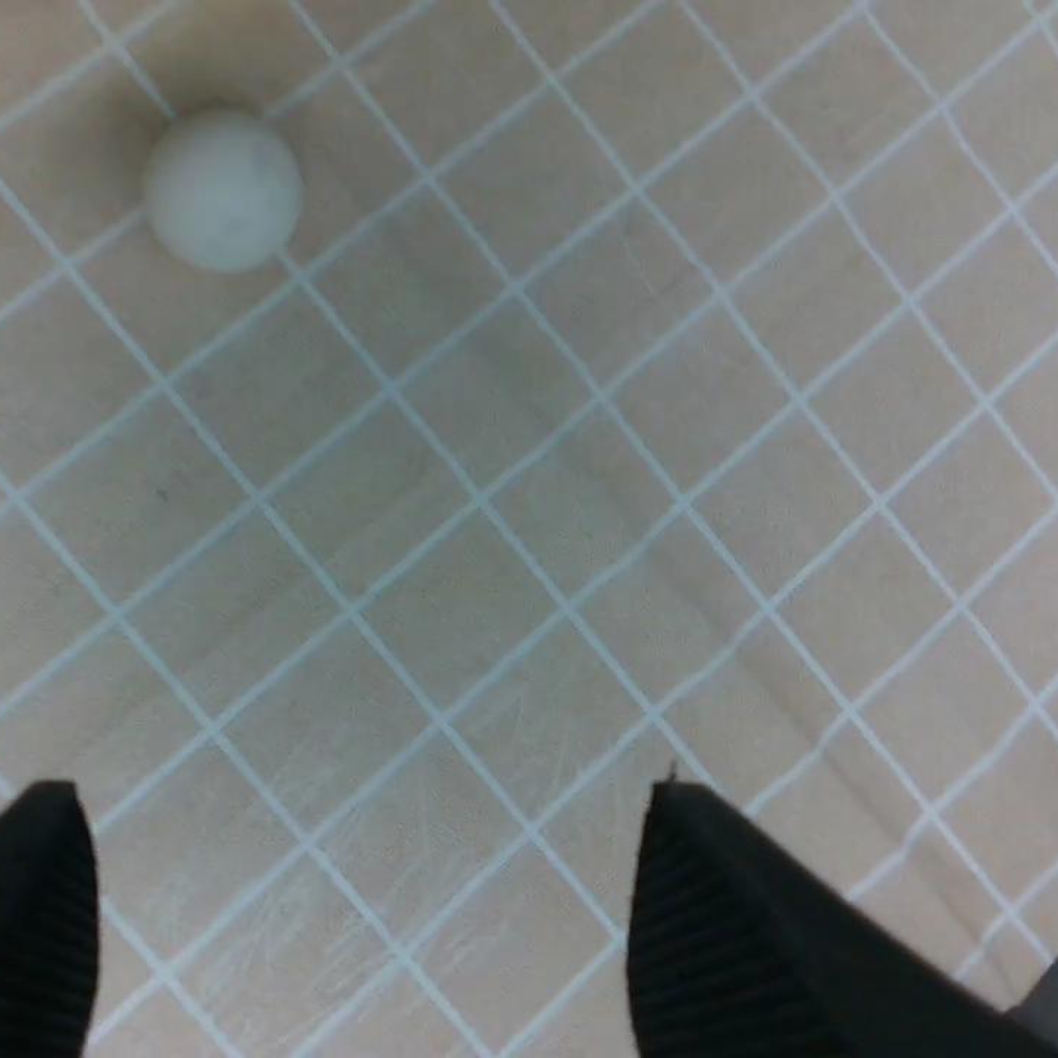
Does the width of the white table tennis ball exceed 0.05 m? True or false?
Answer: False.
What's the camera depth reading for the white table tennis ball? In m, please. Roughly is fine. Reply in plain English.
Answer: In camera coordinates, the white table tennis ball has a depth of 0.32 m.
